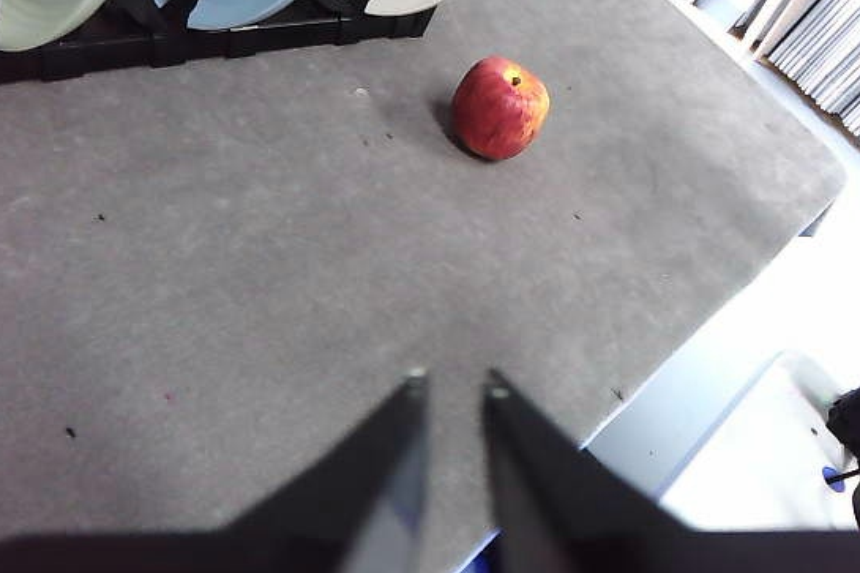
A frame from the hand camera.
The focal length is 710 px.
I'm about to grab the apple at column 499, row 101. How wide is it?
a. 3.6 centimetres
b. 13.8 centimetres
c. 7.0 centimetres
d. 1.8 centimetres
c. 7.0 centimetres

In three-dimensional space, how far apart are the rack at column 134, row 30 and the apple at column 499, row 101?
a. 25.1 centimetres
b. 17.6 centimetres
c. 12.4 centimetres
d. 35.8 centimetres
a. 25.1 centimetres

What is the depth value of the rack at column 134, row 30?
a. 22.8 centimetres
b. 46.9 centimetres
b. 46.9 centimetres

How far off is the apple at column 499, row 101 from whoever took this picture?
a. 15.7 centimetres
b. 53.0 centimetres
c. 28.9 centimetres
b. 53.0 centimetres

